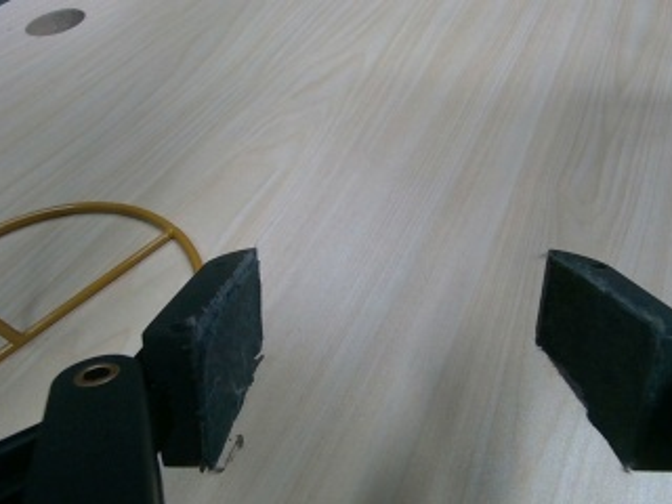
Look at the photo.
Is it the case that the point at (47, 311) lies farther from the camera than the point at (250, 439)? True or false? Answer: True
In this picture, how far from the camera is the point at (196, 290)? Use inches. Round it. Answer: 3 inches from the camera.
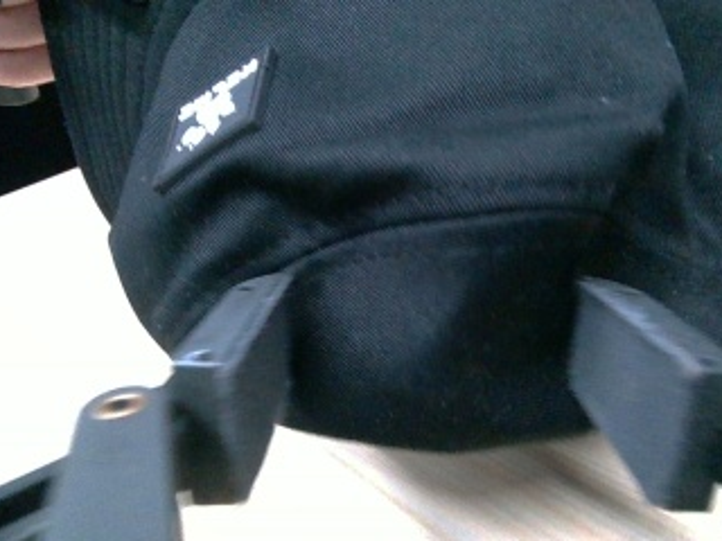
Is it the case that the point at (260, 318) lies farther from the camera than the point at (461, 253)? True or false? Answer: False
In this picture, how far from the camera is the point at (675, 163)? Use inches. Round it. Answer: 4 inches from the camera.
